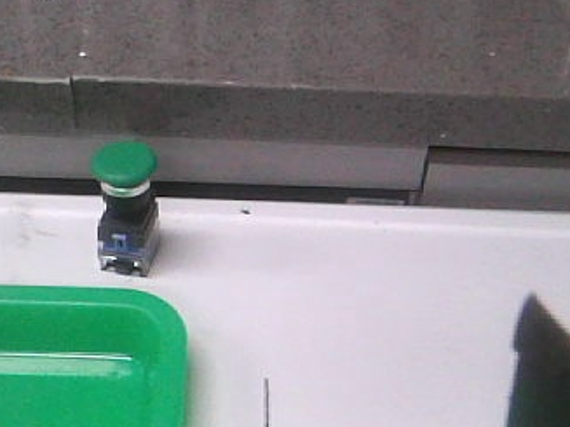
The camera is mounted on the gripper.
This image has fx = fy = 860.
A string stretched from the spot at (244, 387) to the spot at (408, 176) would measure 19.6 centimetres.
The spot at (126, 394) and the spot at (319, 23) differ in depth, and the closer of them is the spot at (126, 394).
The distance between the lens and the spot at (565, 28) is 59.4 centimetres.
